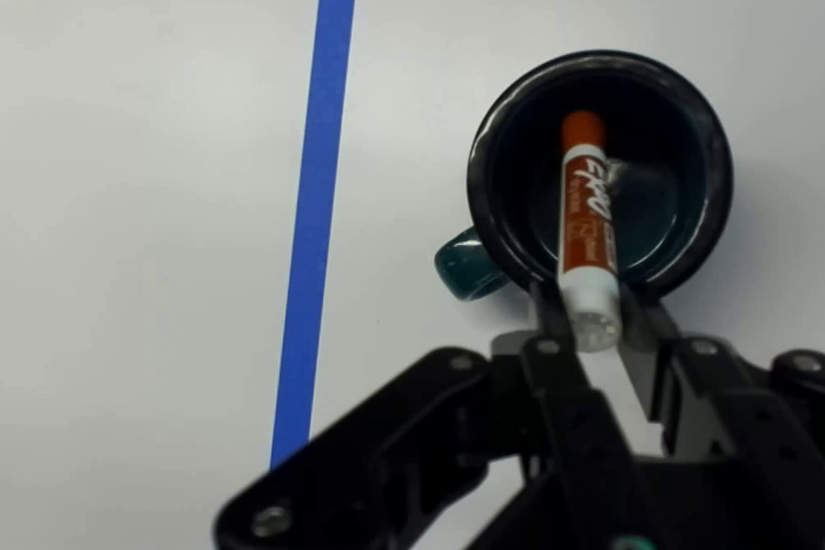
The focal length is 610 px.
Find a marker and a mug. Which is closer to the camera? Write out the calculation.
Marker: at (586, 228), depth ≈ 19.2 cm
Mug: at (520, 158), depth ≈ 26.9 cm
Comparison: 19.2 < 26.9
Closer to the camera: marker
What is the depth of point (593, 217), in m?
0.20
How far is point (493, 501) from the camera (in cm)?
33.5
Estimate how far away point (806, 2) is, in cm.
30.4
